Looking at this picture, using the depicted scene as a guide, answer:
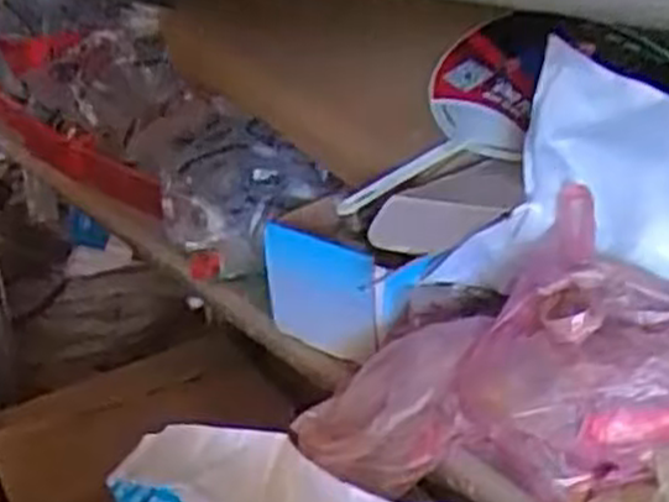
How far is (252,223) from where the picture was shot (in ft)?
2.93

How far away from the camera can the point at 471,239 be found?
26.06 inches

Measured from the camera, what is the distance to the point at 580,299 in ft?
1.94

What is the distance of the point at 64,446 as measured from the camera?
139.6cm

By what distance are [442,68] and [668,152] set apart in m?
0.22

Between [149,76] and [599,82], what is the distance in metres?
0.59

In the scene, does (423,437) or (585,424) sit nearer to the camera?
(585,424)

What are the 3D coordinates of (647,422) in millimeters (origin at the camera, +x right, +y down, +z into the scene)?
(185, 102, 554)

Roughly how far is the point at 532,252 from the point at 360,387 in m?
0.16

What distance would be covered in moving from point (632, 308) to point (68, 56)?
72.0 cm

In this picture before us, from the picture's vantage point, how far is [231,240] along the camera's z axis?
91.7 centimetres

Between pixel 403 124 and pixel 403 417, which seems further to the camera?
pixel 403 124

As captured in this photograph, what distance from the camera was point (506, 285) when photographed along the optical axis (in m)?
0.72

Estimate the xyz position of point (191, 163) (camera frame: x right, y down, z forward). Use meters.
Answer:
(-0.141, -0.086, 0.958)

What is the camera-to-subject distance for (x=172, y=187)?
971 millimetres

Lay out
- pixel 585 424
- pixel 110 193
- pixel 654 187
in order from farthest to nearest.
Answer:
pixel 110 193 > pixel 654 187 > pixel 585 424

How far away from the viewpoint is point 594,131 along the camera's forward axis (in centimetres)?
71.1

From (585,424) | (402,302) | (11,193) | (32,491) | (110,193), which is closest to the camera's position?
(585,424)

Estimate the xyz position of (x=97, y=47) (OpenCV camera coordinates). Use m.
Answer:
(-0.291, -0.250, 1.203)

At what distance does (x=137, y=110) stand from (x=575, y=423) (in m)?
0.78

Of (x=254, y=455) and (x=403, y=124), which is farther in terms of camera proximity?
(x=403, y=124)

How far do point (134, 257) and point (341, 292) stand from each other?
106.2 cm

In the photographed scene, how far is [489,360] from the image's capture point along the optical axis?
1.991 feet
